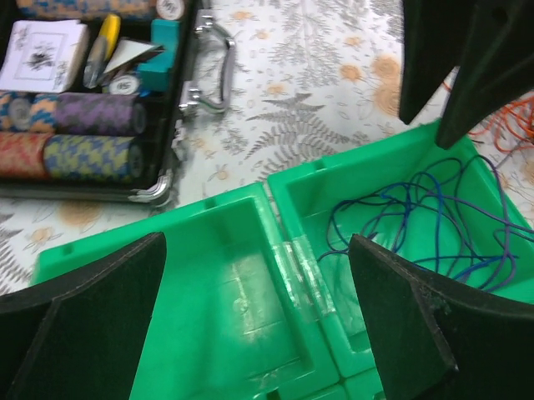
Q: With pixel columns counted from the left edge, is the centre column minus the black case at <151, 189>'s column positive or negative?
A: positive
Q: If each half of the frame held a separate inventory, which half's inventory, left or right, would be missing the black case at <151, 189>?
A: right
